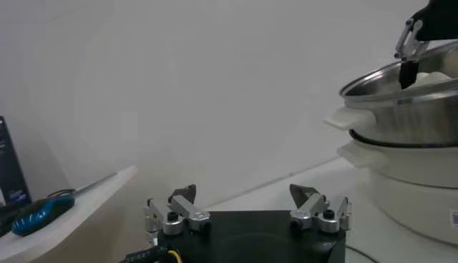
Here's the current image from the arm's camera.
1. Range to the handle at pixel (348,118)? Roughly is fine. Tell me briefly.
Roughly 324 millimetres.
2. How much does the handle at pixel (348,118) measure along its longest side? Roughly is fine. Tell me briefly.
It's 73 millimetres long.
